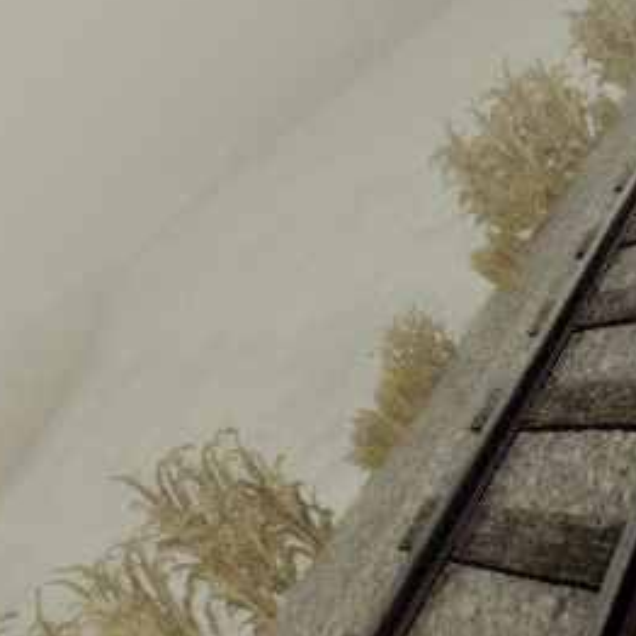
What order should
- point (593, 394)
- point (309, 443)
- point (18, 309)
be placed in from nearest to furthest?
point (593, 394), point (309, 443), point (18, 309)

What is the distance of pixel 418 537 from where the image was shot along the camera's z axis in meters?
5.33

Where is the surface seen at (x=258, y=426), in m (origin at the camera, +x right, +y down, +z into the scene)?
(-0.78, 1.44, 12.31)

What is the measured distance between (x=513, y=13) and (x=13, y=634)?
23.4 meters

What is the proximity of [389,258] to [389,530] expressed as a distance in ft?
27.4

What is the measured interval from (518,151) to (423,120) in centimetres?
1353

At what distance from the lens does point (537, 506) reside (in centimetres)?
507

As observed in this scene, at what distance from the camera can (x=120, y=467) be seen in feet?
50.6

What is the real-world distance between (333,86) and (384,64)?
6.02 m

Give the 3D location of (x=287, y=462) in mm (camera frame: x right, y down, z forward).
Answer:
(-302, 1699, 10678)

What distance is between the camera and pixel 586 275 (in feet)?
20.6

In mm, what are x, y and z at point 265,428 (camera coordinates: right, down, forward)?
(-662, 1447, 12045)

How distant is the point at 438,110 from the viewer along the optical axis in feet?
71.3

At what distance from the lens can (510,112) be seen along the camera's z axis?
11021 mm

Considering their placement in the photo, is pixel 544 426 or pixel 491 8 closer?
pixel 544 426

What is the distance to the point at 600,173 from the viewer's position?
8404 millimetres

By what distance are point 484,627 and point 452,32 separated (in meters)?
32.1

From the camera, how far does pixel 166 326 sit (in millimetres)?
22707

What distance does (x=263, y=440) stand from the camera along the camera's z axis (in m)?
11.8

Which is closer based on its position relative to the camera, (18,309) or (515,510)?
(515,510)

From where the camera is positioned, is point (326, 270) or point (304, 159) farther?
point (304, 159)

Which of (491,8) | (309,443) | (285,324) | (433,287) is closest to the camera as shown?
(309,443)
